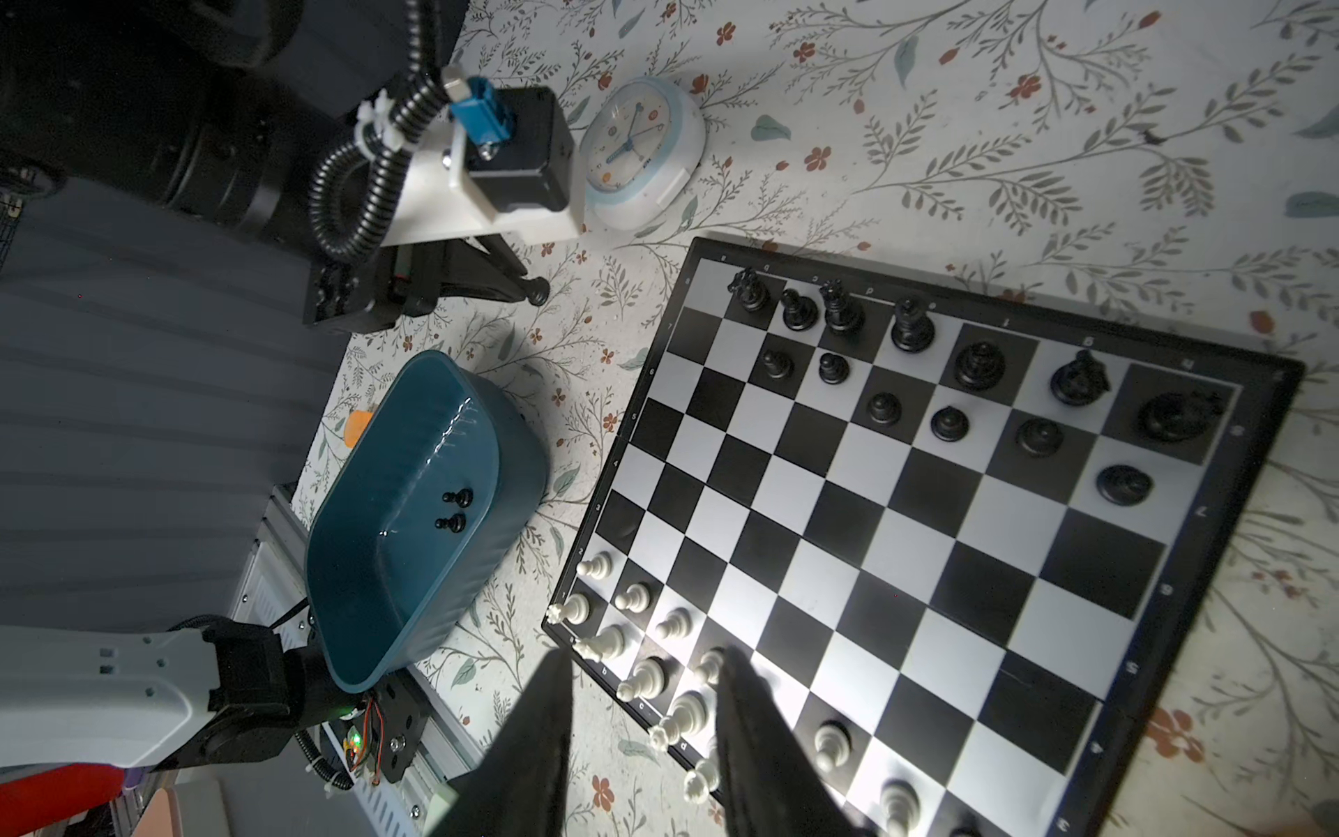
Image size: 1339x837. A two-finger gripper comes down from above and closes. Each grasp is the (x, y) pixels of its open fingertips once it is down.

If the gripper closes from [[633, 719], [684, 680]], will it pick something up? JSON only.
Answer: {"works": false, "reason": "blocked"}

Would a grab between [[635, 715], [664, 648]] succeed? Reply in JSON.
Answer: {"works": true}

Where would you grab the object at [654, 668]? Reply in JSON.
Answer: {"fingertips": [[639, 651], [658, 707]]}

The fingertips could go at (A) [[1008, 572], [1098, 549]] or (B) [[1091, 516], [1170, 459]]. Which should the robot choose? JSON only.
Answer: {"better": "B", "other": "misses"}

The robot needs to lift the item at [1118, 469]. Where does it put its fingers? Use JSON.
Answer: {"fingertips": [[1074, 499], [1174, 473]]}

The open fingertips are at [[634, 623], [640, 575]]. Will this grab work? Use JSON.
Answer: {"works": true}

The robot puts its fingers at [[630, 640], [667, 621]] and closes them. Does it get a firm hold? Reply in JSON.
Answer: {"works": false, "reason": "misses"}

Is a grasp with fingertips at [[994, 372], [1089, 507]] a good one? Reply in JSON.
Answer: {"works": false, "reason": "blocked"}

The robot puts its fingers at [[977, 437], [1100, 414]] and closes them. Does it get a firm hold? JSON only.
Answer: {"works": false, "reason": "blocked"}

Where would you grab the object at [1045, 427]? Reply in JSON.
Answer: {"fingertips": [[1001, 403], [1080, 470]]}

